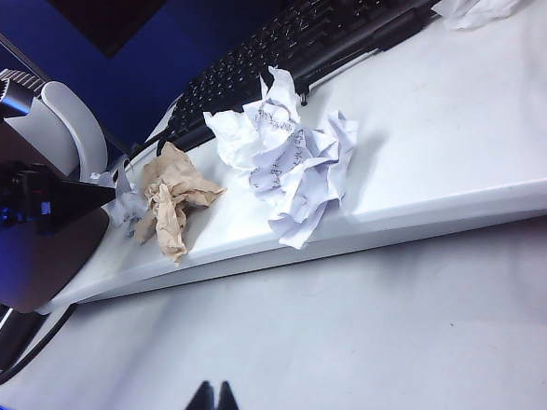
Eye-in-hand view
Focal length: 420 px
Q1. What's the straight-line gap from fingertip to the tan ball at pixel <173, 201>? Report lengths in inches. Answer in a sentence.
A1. From the end effector fingertips to the tan ball at pixel <173, 201> it is 10.6 in.

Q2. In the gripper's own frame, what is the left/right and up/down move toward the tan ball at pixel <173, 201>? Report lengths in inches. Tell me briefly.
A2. It's 2.5 in to the left and 3.5 in down.

